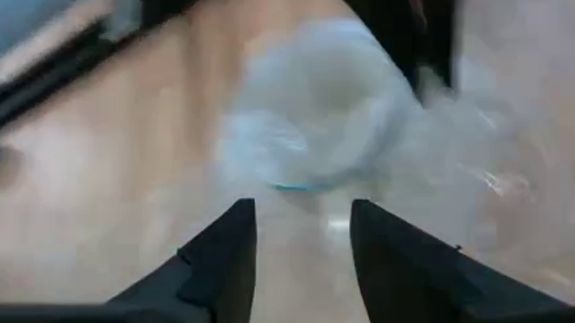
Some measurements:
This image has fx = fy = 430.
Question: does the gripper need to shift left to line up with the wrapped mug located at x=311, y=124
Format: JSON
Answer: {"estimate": false}

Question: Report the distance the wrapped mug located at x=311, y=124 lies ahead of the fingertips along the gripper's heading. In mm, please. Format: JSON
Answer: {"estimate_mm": 224}

